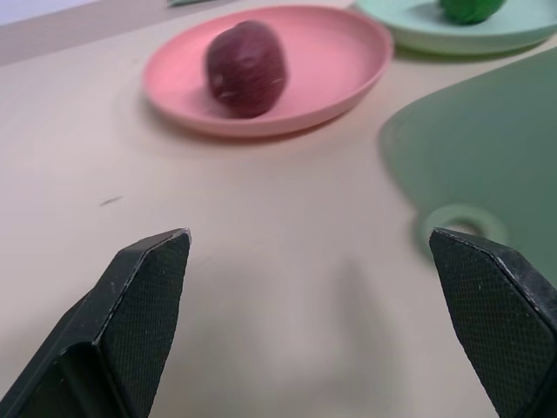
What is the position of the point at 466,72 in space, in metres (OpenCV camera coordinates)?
(0.145, -0.107, 0.262)

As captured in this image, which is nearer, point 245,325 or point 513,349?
point 513,349

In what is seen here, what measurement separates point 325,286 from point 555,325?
9.8cm

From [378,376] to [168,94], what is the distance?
0.827ft

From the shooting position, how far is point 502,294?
0.07 metres

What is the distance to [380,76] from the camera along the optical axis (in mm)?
236

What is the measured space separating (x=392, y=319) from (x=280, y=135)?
0.14m

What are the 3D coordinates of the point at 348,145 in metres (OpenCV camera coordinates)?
(0.045, -0.041, 0.220)

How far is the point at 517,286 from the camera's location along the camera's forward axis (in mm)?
66

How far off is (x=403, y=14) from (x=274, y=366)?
0.36 metres

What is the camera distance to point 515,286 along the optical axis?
0.217 feet

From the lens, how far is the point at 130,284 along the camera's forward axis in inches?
2.61

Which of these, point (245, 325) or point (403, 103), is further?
point (403, 103)

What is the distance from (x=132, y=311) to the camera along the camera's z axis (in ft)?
0.22

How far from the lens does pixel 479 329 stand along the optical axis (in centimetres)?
7.6

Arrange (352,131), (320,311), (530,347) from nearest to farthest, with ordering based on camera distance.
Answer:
(530,347)
(320,311)
(352,131)

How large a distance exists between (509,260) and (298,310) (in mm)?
88

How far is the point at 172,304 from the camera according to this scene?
0.280ft

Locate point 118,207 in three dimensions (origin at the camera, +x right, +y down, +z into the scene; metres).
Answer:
(-0.097, -0.002, 0.207)

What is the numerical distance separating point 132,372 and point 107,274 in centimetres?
2.0

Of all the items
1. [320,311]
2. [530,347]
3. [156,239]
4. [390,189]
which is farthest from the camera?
[390,189]

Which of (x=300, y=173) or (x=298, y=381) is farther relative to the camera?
(x=300, y=173)

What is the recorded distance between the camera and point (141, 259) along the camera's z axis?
0.07 m
